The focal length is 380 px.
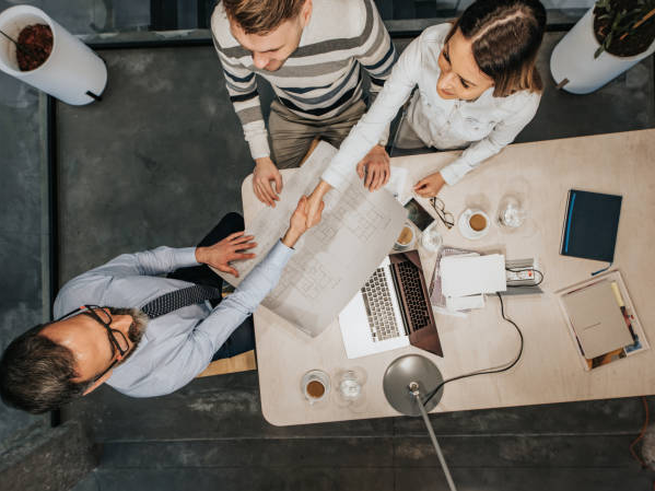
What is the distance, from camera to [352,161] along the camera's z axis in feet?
4.31

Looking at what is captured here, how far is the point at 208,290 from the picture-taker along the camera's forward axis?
4.89ft

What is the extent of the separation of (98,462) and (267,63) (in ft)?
7.59

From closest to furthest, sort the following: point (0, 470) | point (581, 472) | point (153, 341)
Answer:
point (153, 341) → point (0, 470) → point (581, 472)

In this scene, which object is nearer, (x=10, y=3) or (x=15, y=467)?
(x=15, y=467)

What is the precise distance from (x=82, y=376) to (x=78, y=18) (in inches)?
93.5

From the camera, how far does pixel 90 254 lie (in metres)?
2.27

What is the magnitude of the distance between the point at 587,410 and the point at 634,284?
105cm

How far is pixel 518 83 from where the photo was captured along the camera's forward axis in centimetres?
101

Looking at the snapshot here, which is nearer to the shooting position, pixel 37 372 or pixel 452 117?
pixel 37 372

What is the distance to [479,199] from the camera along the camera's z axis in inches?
55.5

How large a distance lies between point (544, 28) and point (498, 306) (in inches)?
34.5

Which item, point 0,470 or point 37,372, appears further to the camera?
point 0,470

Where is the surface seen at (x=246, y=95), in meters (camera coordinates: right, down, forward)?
(-0.32, -0.58, 1.48)

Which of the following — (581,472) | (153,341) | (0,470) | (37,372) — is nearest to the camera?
(37,372)

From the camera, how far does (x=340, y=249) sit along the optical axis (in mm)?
1352

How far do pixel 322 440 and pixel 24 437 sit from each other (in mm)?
1571

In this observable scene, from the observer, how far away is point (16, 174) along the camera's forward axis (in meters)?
2.23

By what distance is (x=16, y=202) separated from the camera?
2.21 meters

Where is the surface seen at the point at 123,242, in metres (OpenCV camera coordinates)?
(-1.23, -0.02, 2.27)

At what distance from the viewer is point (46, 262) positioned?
2214 millimetres

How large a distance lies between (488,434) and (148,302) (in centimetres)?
186

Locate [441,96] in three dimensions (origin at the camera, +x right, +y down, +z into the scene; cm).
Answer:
(37, -49, 125)
